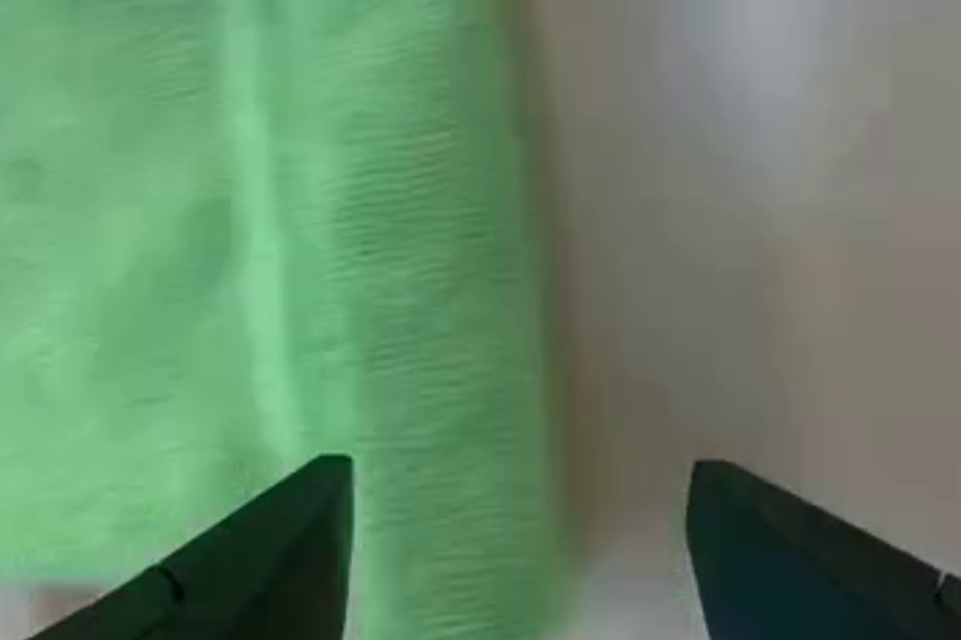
(1) From the camera, how far is the green towel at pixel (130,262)?
Solution: 17.2 cm
(2) Tell me the horizontal and vertical moves to align the end effector with the green towel.
Solution: 7.4 cm to the left / 1.3 cm up
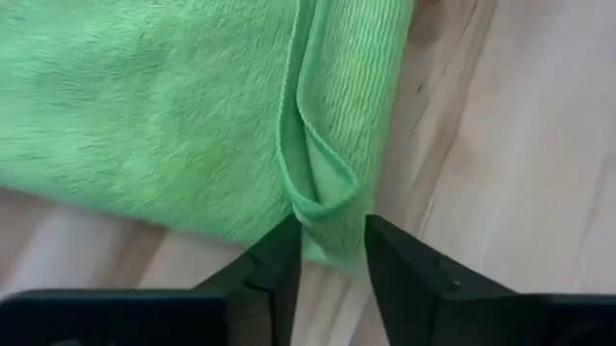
(3) From the camera, how far is the green towel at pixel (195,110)?
Solution: 12.7 cm
(4) Tell me the horizontal and vertical moves to align the end effector with the green towel.
Solution: 5.7 cm to the left / 3.7 cm up
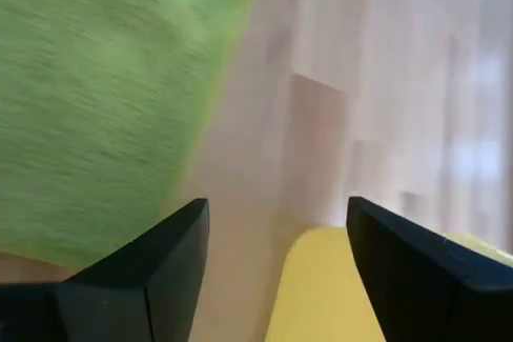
(5) From the camera, how far is the green towel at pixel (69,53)?
Solution: 10.6 cm
(6) Tell me the horizontal and vertical moves to align the end effector with the green towel.
Solution: 6.7 cm to the left / 4.8 cm up
